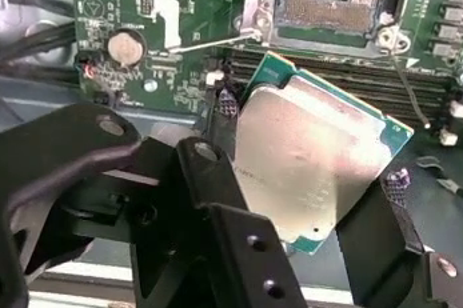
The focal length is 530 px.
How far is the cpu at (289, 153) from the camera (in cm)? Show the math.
True span ≈ 4.2 cm
Endpoints: (236, 123), (362, 194)
Span in pixels = sqrt((362 - 236)^2 + (194 - 123)^2) = 145 px
Distance from the camera = focal length * true span / span in pixels = 530 * 4.2 / 145 = 15.4 cm
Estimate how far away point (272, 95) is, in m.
0.138
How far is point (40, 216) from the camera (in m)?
0.090
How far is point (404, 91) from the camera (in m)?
0.323
